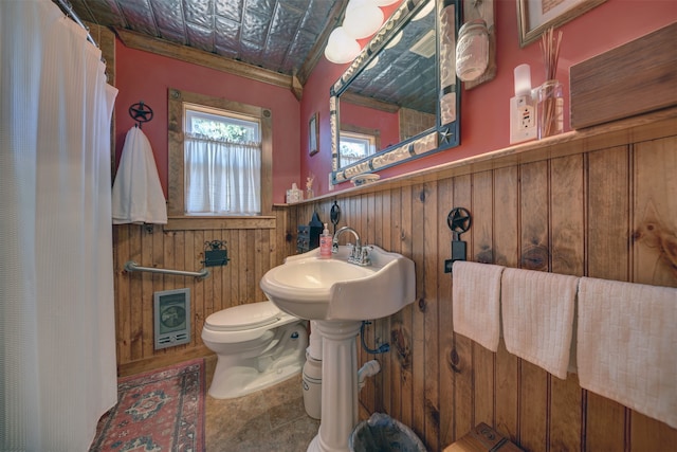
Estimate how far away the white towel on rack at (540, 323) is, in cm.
52.9
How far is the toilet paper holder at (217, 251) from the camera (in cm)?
186.3
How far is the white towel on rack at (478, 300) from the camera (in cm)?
64.6
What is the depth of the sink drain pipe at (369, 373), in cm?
107.7
